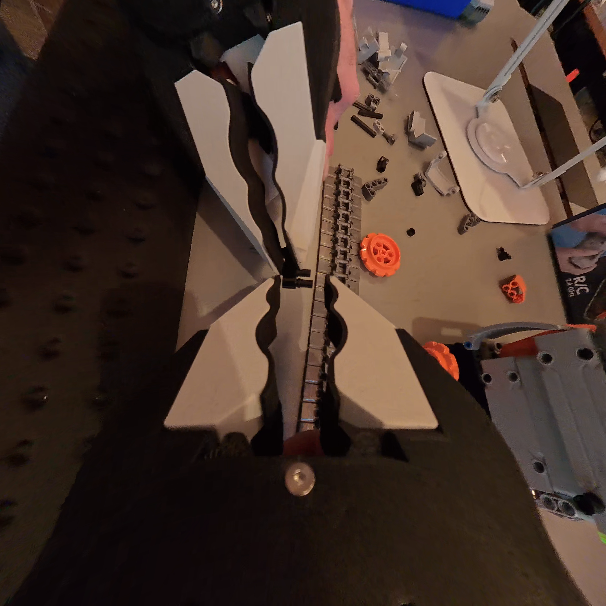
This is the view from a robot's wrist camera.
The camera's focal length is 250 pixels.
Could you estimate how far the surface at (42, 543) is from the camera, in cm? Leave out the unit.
10.1
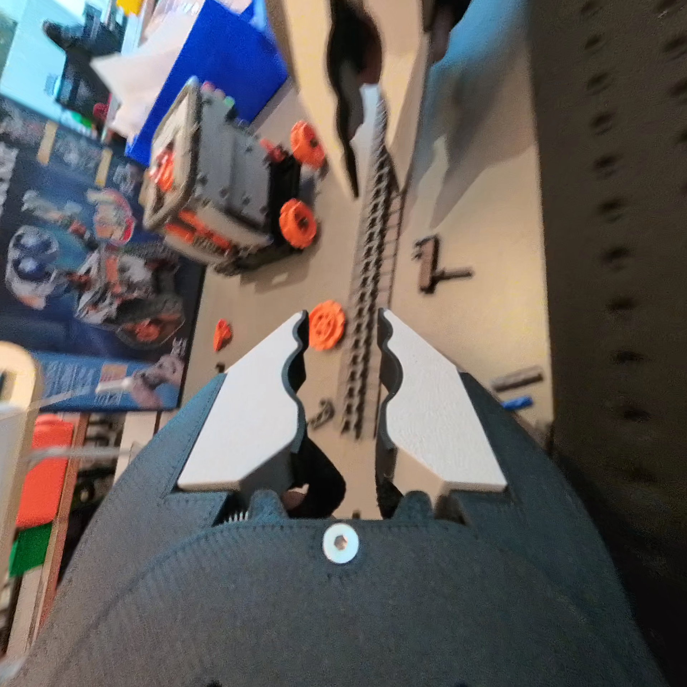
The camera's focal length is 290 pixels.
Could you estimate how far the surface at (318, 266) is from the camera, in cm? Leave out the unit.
26.7
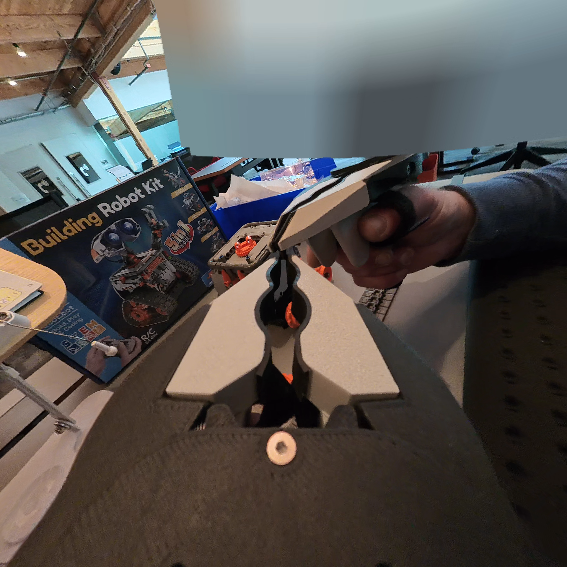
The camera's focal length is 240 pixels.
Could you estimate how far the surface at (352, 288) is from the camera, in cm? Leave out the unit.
34.3
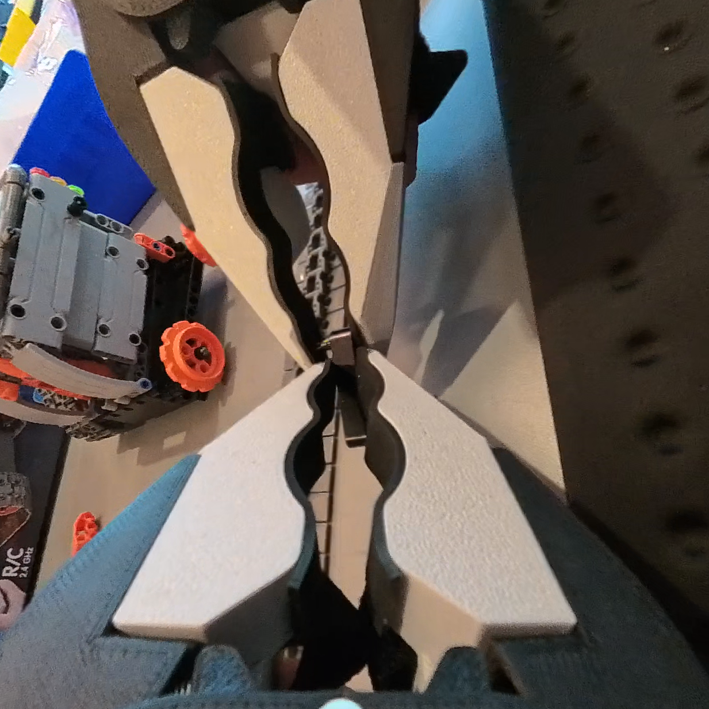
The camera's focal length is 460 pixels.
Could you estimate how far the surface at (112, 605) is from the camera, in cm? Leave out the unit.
6.1
